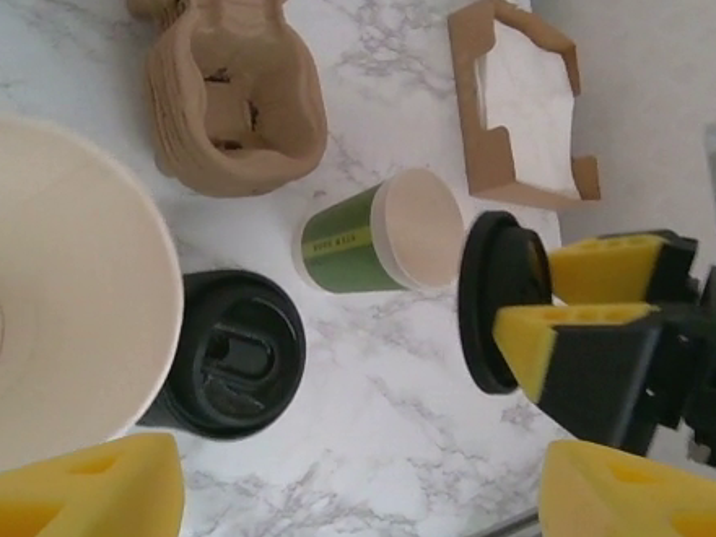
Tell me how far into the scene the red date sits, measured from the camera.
I can't tell, because I don't see any red date.

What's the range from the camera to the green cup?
430 millimeters

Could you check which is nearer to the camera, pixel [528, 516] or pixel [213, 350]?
pixel [213, 350]

